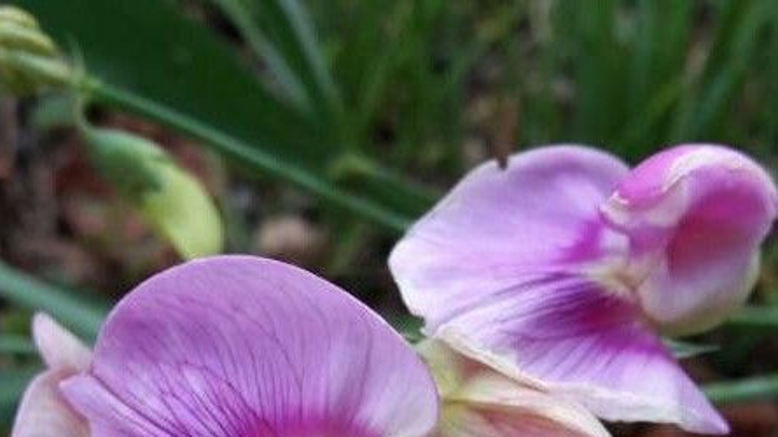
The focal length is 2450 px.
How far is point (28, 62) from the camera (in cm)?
19.1
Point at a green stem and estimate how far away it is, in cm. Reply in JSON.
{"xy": [249, 156], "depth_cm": 20.3}
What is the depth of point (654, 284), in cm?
18.0
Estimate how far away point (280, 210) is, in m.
0.285
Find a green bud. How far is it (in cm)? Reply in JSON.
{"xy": [158, 189], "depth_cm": 19.7}
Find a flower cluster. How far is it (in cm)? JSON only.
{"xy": [310, 390], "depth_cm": 16.3}
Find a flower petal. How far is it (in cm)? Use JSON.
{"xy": [254, 366], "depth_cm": 16.2}
